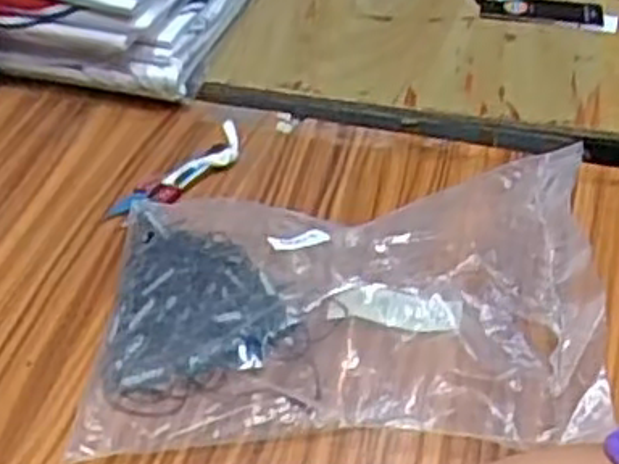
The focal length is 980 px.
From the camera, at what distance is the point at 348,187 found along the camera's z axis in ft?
2.260

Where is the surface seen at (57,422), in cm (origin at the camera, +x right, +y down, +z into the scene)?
(-13.1, 9.9, 51.7)

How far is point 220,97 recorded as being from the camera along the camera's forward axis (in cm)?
77.1

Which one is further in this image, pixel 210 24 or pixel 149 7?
pixel 210 24

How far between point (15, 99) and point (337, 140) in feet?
0.813

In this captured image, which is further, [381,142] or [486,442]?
[381,142]

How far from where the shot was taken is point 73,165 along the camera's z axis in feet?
2.327

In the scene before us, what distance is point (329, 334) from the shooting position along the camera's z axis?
561 millimetres

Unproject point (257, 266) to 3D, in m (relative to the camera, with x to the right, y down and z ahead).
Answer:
(-0.032, 0.021, 0.598)

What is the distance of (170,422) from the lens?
518 mm

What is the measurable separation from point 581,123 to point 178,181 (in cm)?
30.2

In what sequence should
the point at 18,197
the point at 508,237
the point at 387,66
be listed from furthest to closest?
the point at 387,66
the point at 18,197
the point at 508,237

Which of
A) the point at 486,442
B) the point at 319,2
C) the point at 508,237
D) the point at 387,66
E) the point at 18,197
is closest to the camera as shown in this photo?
the point at 486,442

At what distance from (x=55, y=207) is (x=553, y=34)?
17.46 inches

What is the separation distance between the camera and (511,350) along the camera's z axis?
499 millimetres

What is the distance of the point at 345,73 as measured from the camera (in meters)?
0.779

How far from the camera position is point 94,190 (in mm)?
676

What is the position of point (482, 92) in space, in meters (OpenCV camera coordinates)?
(0.135, -0.109, 0.762)

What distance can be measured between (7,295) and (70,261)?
0.043 metres

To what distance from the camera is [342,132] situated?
736 mm

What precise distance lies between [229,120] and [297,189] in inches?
3.73

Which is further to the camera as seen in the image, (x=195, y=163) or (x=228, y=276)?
(x=195, y=163)

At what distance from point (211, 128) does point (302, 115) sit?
2.76 inches
